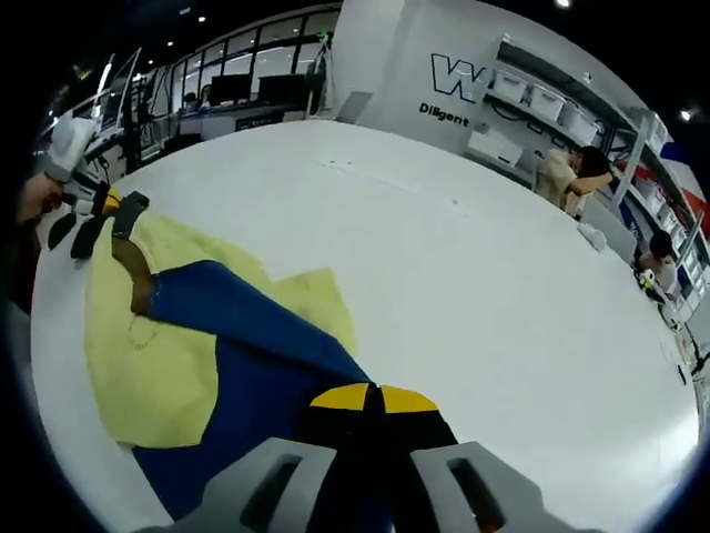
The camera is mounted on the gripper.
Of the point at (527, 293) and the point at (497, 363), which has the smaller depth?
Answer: the point at (497, 363)
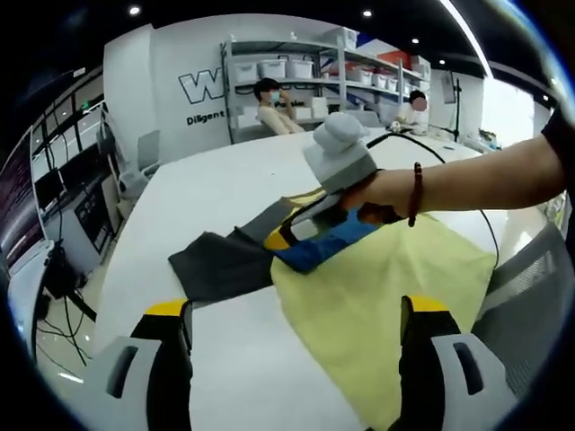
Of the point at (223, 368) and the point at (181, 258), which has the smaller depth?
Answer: the point at (223, 368)
